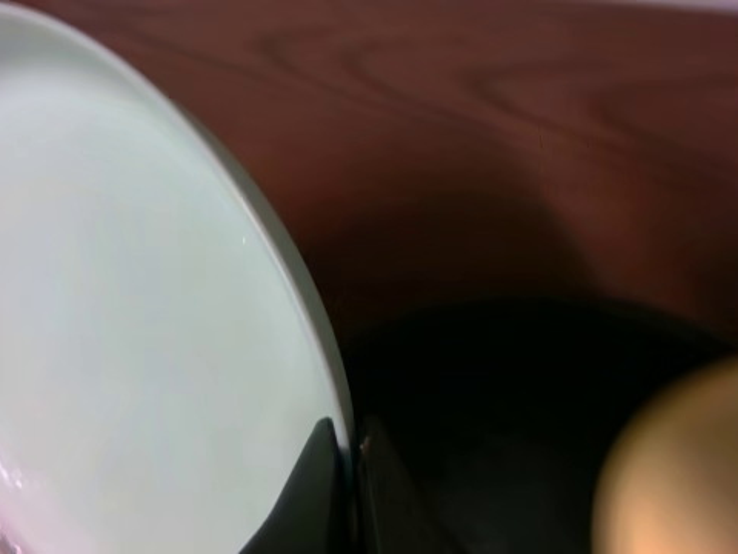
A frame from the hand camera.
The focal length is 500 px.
Looking through the camera, the point at x=658, y=279 is about 12 inches away.
The depth of the point at x=631, y=166 is 13 inches.
The nearer to the camera, of the point at x=668, y=93 and the point at x=495, y=491, is the point at x=495, y=491.
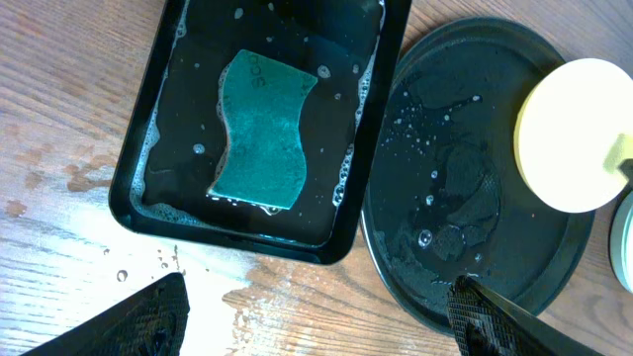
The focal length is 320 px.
Looking through the camera, the point at x=515, y=266 is about 16 inches away.
The depth of the point at x=540, y=181 is 16 inches.
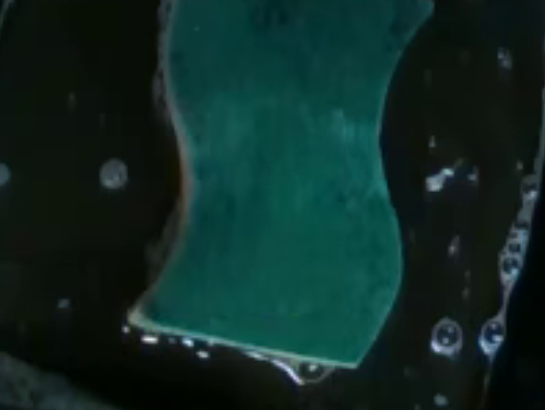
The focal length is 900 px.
Looking through the camera, the point at x=92, y=203 is about 11 inches away.
The depth of the point at x=225, y=203 is 11 inches.
